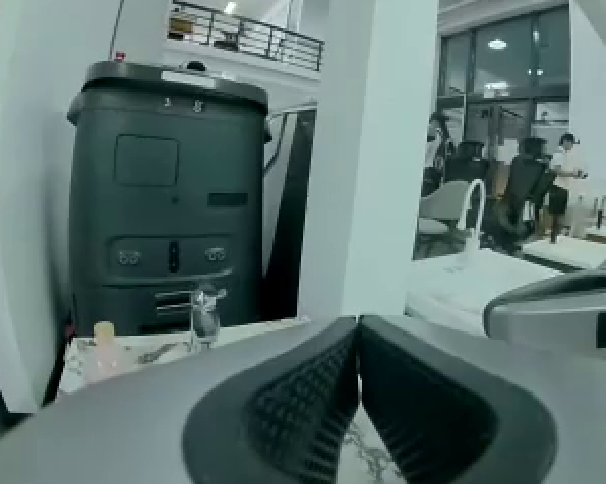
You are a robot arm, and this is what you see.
The camera sees the faucet near (204, 314) at a depth of 51 cm.
The camera sees the bottle near (106, 352) at a depth of 52 cm.
For the spot at (562, 86) versus the spot at (255, 320), closer to the camera is the spot at (255, 320).
The distance from the camera to the spot at (501, 45) is 468 cm.
Comparing the spot at (548, 92) with the spot at (383, 415), the nearer to the camera is the spot at (383, 415).
The depth of the spot at (389, 1) is 55 cm.
